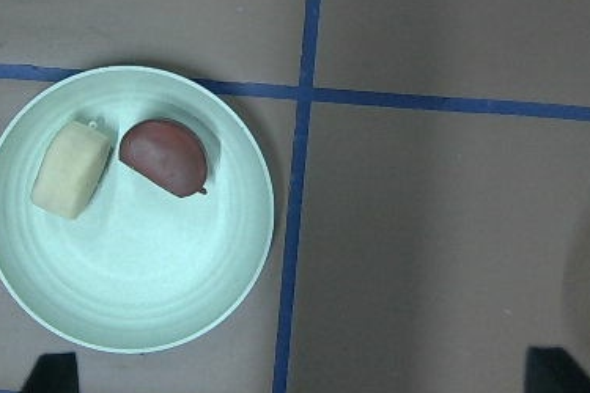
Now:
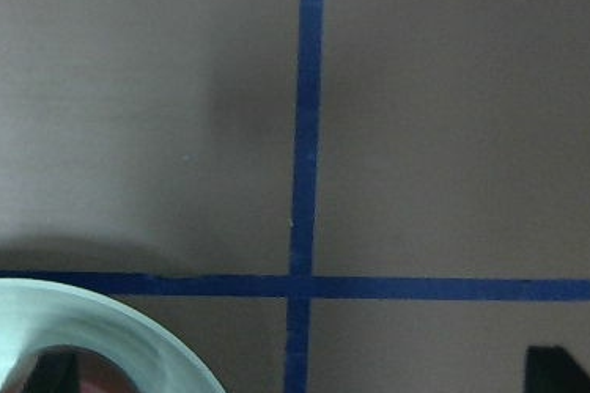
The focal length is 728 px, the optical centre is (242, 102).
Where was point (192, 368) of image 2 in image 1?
[239, 130]
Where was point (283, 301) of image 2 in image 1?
[294, 102]
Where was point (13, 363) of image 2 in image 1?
[131, 127]
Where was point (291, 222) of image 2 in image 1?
[302, 53]
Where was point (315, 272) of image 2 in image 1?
[315, 85]
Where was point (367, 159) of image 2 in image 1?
[349, 16]
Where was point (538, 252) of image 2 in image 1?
[454, 80]
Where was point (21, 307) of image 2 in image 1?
[137, 93]
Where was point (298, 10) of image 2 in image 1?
out of view
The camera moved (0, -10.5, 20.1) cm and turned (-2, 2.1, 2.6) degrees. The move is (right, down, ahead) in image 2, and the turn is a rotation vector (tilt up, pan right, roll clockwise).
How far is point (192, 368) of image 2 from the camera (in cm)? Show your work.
Match in image 1: (239, 130)
Lens distortion: small
Corrected for the turn = (239, 130) rotated by (2, -2.1, -2.6) degrees = (213, 105)
Shift in y = 105 - 368 = -263 px
Pixels from centre = 105 - 102 = 3 px
Depth = (focal length × move down - pixels from centre × move ahead) / shift = (728 × (-10.5) - 3 × 20.1) / (-263) = (-7644 - 60.3) / (-263) = -7704.3 / (-263) = 29.3 cm
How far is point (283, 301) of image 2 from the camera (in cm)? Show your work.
Match in image 1: (294, 102)
Lens distortion: small
Corrected for the turn = (294, 102) rotated by (2, -2.1, -2.6) degrees = (267, 75)
Shift in y = 75 - 301 = -226 px
Pixels from centre = 75 - 102 = -27 px
Depth = (focal length × move down - pixels from centre × move ahead) / shift = (728 × (-10.5) - (-27) × 20.1) / (-226) = (-7644 - (-542.7)) / (-226) = -7101.3 / (-226) = 31.4 cm
